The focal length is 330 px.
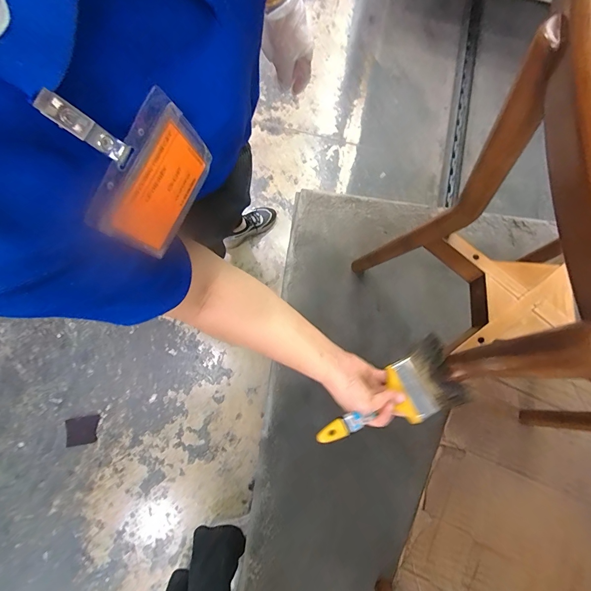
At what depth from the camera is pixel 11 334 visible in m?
1.241

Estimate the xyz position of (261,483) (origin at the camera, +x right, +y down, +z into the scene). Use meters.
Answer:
(-0.087, 0.483, 0.845)

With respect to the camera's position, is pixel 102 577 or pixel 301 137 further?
pixel 301 137

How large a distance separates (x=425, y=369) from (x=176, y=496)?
1.113m

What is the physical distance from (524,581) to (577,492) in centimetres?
25.6

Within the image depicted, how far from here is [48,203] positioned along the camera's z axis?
18.8cm

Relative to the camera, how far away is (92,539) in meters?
1.140

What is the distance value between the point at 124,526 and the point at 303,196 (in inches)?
50.83

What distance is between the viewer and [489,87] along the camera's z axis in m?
1.606

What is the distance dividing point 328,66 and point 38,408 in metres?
1.946

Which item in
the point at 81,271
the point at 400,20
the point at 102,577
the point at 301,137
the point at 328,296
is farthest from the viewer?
the point at 400,20

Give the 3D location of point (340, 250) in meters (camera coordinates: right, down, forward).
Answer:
(0.135, -0.137, 1.000)

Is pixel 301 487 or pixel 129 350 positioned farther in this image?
pixel 129 350

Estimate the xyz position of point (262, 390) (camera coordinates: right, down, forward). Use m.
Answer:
(-0.126, 0.365, 1.268)

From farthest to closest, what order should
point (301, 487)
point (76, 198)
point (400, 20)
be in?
point (400, 20)
point (301, 487)
point (76, 198)

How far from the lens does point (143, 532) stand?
1164mm

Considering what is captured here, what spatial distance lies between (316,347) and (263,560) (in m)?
0.657

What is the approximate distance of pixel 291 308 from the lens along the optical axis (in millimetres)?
477

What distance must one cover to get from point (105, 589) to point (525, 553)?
1.273 metres

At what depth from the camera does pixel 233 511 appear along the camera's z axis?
1176mm

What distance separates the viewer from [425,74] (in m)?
1.608

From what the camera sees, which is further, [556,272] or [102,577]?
[102,577]

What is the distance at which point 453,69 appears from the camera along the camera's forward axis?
1.600m
